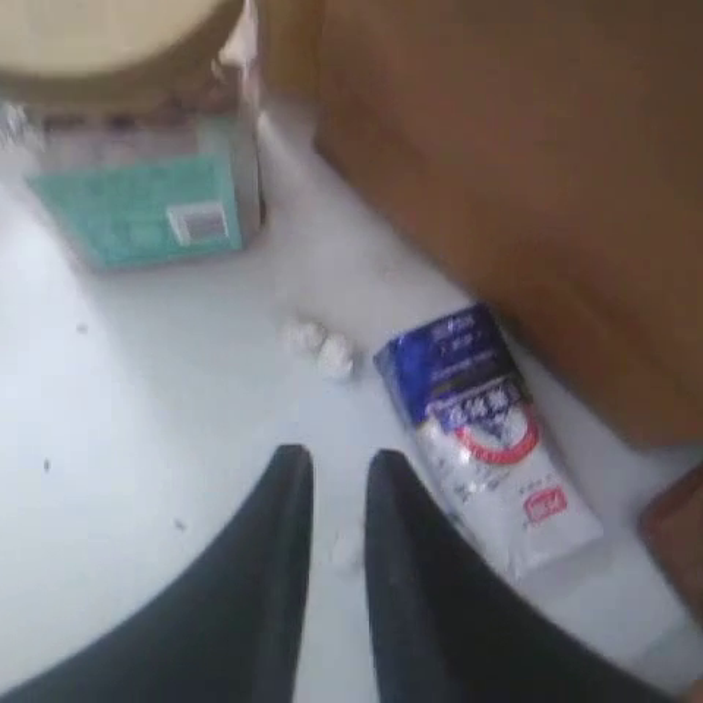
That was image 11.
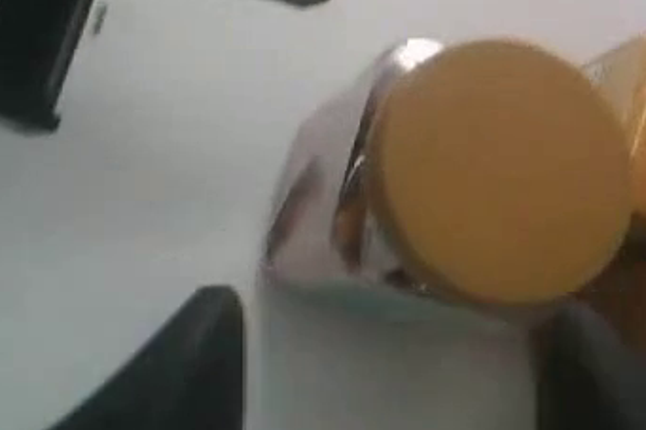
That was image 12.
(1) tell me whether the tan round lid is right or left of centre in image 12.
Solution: right
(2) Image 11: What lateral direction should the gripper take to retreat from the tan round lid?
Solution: right
